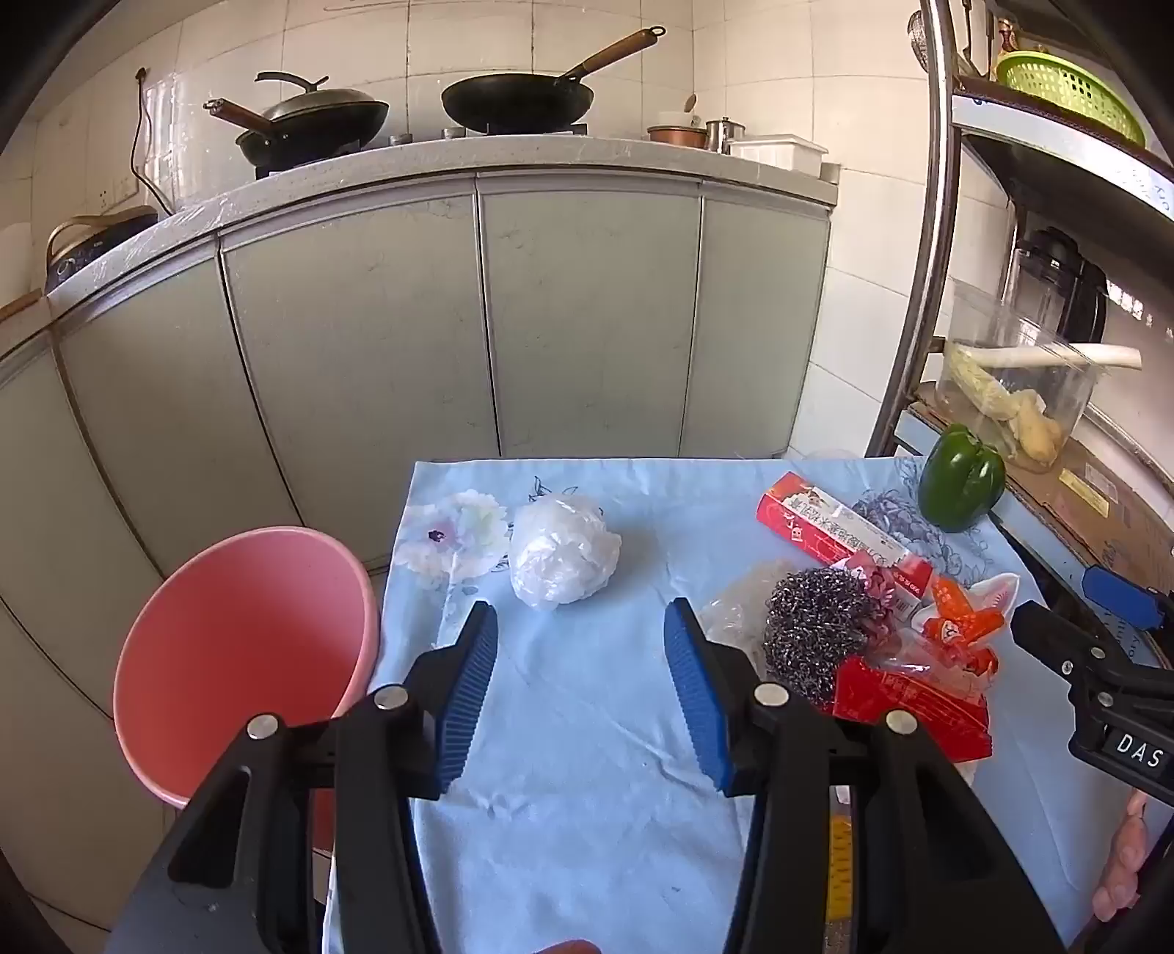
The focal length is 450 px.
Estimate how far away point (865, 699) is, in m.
0.14
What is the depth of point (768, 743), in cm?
6.7
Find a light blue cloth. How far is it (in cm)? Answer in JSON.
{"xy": [580, 820], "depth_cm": 16.3}
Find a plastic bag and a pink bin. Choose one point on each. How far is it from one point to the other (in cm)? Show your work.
Plastic bag: at (564, 555), depth ≈ 23.3 cm
Pink bin: at (266, 621), depth ≈ 31.6 cm
Offset across the image ≈ 27.9 cm
Depth offset = 31.6 − 23.3 = 8.3 cm
Straight-line distance = √(offset across the image² + depth offset²) = √(27.9² + 8.3²) = 29.1 cm
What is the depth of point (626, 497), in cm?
33.1
